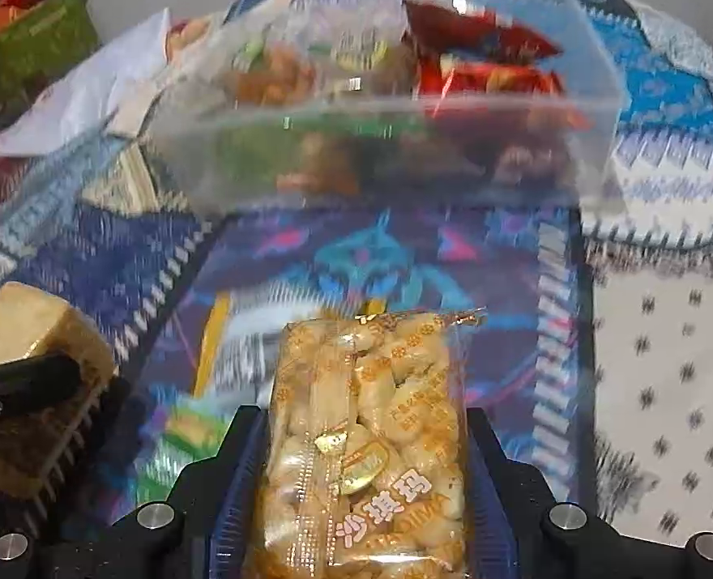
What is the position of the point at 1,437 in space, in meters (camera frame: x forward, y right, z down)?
(0.139, -0.125, 0.051)

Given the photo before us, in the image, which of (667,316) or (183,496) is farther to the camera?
(667,316)

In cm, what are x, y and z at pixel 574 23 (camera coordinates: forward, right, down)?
(26.5, 13.8, -17.0)

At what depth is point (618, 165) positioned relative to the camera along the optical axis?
0.274 metres

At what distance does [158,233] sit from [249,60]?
0.432ft

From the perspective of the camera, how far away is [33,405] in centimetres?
14.0

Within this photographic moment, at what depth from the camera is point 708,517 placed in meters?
0.128

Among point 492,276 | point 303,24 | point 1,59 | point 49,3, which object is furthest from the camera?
point 49,3

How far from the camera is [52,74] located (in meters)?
1.294

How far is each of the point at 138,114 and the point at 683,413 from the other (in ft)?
1.593

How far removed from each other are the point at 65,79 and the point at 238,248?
3.250ft

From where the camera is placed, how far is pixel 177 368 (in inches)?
8.67

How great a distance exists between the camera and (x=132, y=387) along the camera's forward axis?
0.709ft

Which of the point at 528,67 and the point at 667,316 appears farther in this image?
the point at 528,67

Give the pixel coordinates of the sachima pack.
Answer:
(369, 470)

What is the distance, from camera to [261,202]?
298 mm

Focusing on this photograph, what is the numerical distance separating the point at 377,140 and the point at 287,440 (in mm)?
180

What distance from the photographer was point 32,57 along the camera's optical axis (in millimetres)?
1201
